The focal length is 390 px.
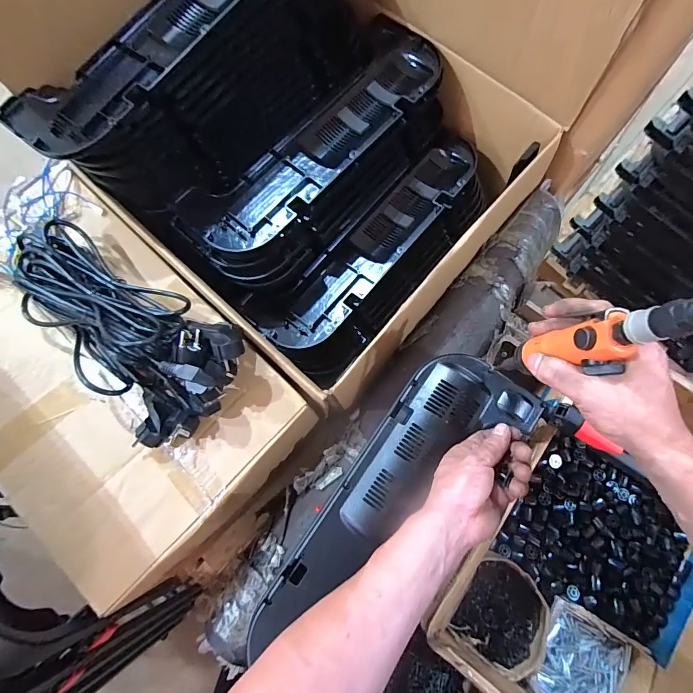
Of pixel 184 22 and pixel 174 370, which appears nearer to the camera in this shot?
pixel 174 370

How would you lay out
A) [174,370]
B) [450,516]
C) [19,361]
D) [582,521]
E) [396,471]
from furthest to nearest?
[582,521] > [19,361] > [396,471] > [174,370] > [450,516]

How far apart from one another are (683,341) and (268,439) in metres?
1.426

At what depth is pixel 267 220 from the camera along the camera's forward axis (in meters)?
0.571

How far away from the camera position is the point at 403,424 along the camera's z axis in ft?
1.652

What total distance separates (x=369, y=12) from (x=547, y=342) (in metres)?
0.637

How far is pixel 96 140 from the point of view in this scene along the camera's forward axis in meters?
0.485

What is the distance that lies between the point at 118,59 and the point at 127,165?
11.9 centimetres

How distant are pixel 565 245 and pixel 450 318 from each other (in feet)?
3.536

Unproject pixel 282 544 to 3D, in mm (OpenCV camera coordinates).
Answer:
(-85, 271, 532)

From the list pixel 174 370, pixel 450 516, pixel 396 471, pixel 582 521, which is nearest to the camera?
pixel 450 516

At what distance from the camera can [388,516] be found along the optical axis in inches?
19.37

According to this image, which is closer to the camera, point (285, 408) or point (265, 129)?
point (285, 408)

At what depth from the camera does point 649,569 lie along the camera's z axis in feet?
1.945

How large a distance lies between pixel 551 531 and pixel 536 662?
18.6 centimetres

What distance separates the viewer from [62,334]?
0.571 m

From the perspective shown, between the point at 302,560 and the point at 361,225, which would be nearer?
the point at 302,560

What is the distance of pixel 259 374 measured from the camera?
0.525m

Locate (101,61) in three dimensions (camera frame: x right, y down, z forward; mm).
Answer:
(-296, -346, 499)

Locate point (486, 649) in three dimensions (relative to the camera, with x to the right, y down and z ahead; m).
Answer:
(0.215, 0.465, 0.577)

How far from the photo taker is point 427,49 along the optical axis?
63.8cm

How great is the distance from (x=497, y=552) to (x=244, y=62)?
0.827 meters

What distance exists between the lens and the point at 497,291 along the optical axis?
1.987ft
